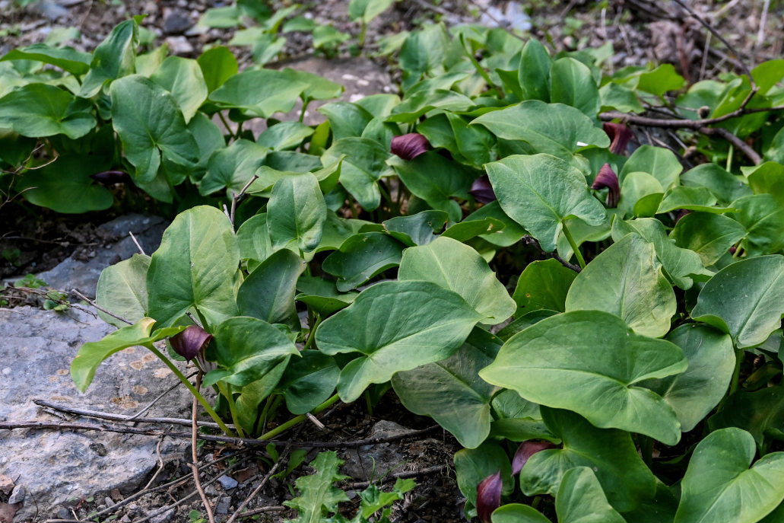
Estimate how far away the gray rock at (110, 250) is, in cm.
97.2
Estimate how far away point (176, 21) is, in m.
1.390
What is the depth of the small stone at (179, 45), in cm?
134.0
